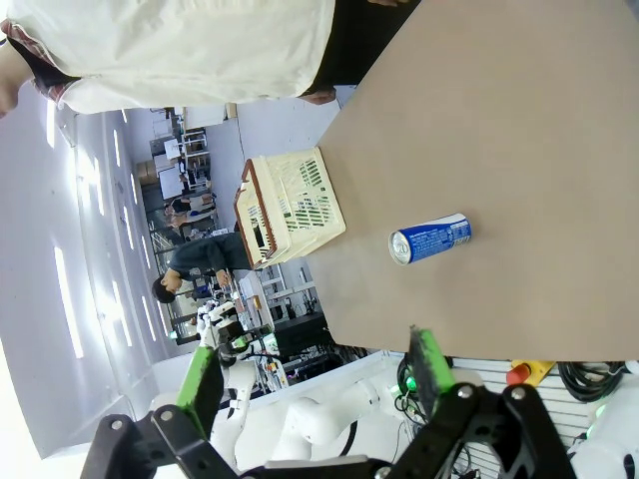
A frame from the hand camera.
How far is point column 98, row 176 from me, looking through this camera?
A) 4.50 metres B) 3.02 metres
Answer:
A)
I want to know how far the blue can at column 429, row 240 is from the camera.
A) 1.05 metres B) 0.53 metres C) 2.05 metres
Answer:
B)
Figure out the depth difference between point column 85, row 307 and the closer point column 436, row 315
A) 2.58 metres B) 1.74 metres
Answer:
A)
From where this photo was taken, how far away is point column 566, row 378?
A) 1.01 metres B) 0.25 metres C) 0.50 metres D) 2.04 metres
Answer:
C)
i need the depth for point column 140, row 384
A) 4.20 metres B) 2.71 metres C) 10.11 metres D) 6.52 metres
Answer:
A)
What distance separates point column 75, row 170 from the camera?
A) 8.39 metres B) 3.71 metres C) 5.58 metres D) 2.46 metres
Answer:
B)
What depth would a depth sensor at the camera report for point column 349, row 161?
A) 3.79 metres B) 1.80 metres C) 0.85 metres
Answer:
C)
